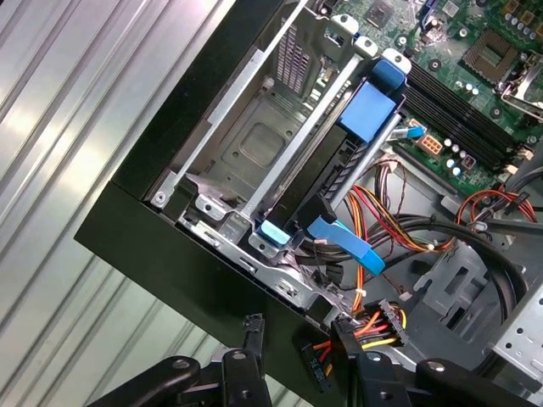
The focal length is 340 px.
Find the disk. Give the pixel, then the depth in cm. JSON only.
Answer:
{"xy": [319, 170], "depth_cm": 18.5}

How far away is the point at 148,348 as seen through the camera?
344 millimetres

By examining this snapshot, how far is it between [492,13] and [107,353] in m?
0.507

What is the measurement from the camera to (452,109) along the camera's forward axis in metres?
0.313

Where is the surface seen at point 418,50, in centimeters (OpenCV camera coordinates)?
(14.0, -15.0, 31.6)

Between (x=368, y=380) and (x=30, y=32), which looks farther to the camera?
(x=30, y=32)

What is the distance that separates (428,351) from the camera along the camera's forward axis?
274mm

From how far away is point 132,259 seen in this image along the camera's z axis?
0.166 metres

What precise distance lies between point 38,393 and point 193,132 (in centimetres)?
35.5

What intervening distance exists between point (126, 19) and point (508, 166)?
0.391 metres

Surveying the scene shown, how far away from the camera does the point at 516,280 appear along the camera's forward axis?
222mm

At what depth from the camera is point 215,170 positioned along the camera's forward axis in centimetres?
33.3

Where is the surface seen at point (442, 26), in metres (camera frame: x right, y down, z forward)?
(0.163, -0.172, 0.315)

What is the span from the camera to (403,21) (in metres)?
0.314

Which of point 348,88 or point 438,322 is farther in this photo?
point 438,322

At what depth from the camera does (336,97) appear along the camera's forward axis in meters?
0.183

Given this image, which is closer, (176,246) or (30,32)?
(176,246)

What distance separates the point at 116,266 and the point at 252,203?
0.249 feet
